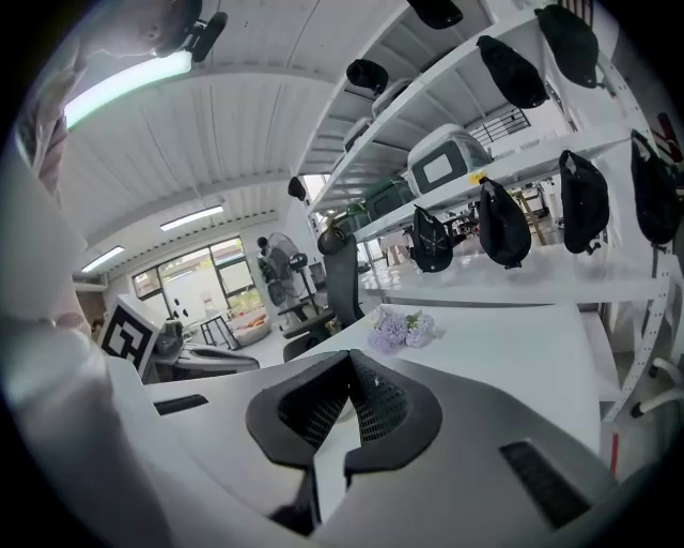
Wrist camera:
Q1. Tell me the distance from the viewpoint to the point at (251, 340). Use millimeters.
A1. Depth: 2744 millimeters.

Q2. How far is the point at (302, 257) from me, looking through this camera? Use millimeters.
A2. Around 1787 millimeters.

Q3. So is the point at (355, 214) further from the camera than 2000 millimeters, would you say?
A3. No.

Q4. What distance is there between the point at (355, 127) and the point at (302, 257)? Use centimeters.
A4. Looks like 134.0 centimeters.

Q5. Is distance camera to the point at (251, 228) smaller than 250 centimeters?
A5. No.

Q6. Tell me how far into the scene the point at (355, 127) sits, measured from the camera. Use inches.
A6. It's about 31.6 inches away.

